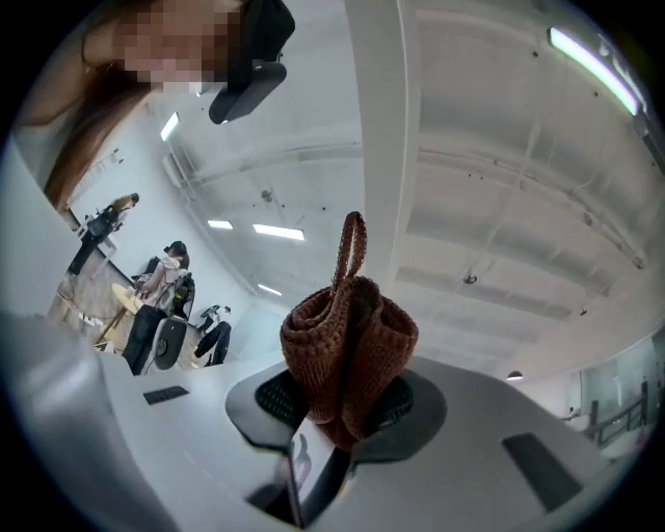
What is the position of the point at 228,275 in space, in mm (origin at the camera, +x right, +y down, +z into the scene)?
(-4787, 295, 6189)

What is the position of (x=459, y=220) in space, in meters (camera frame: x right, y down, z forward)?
(1.941, -0.762, 2.052)

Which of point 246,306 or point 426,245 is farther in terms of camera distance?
point 246,306

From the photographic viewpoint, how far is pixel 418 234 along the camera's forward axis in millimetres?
2541

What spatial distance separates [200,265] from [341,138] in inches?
249.67

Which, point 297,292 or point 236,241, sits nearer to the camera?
point 236,241

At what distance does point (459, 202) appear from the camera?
6.026ft

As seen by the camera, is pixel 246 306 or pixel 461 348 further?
pixel 246 306

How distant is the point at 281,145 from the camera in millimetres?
2171

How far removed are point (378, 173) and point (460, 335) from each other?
18.881 ft

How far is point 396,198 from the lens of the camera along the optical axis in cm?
84.6

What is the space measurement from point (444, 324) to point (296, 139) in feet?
19.161

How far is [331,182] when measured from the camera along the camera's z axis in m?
2.656

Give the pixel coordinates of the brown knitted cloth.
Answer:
(349, 338)

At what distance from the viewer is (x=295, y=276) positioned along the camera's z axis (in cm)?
594.2

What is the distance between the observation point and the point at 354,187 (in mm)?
2580

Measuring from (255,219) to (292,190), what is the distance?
6.528 feet

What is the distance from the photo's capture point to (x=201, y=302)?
515.8cm
